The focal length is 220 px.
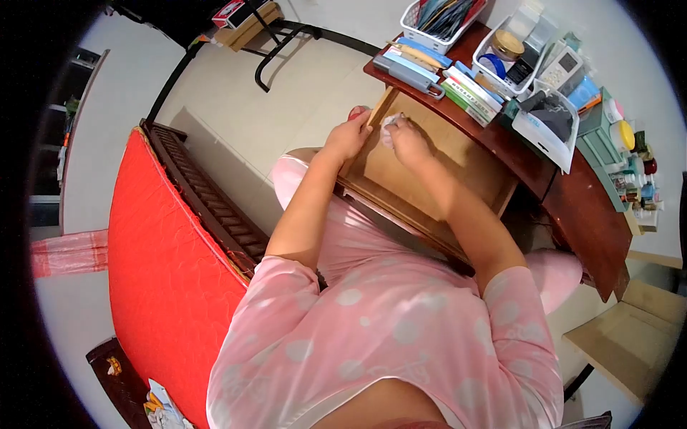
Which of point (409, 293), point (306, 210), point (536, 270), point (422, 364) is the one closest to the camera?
point (422, 364)

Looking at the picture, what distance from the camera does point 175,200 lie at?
56.7 centimetres

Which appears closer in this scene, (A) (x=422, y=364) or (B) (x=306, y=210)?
(A) (x=422, y=364)

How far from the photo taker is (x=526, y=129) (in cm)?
30.0

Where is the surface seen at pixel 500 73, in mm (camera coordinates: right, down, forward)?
(271, -295, 296)

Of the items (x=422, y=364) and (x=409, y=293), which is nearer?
(x=422, y=364)

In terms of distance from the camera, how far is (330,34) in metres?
0.842

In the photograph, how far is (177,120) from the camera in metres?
0.932

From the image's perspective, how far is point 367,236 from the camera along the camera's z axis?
47.4 centimetres

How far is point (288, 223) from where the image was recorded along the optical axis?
0.355m

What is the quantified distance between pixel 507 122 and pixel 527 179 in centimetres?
12.3

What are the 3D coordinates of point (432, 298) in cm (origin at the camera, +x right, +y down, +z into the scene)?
(8.8, 9.8, 25.9)

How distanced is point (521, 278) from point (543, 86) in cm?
43.0

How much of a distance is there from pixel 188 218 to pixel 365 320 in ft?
2.223

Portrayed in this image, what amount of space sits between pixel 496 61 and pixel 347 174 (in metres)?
0.425

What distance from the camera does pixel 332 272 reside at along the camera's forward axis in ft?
1.616

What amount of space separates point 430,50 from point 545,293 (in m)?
0.604

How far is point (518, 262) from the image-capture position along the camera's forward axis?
26.3 cm

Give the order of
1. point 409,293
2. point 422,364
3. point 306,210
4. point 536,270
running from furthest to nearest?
point 536,270 → point 306,210 → point 409,293 → point 422,364

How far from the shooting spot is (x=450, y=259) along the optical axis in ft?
1.438

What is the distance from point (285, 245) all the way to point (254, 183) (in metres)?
0.694

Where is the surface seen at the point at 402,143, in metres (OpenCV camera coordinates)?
(0.078, -0.155, 0.412)
